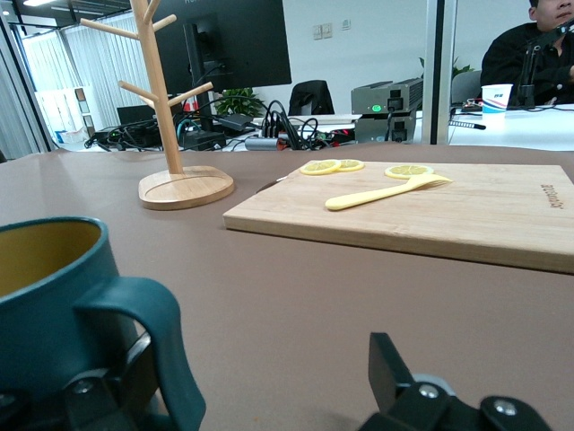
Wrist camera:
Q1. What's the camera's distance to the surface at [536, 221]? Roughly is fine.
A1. approx. 11 inches

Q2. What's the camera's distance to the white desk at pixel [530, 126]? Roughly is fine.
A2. approx. 31 inches

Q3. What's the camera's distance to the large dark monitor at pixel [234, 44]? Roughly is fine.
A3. approx. 41 inches

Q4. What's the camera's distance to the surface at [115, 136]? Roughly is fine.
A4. approx. 43 inches

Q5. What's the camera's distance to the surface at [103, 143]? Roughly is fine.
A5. approx. 44 inches

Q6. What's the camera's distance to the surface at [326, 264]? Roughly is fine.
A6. approx. 11 inches

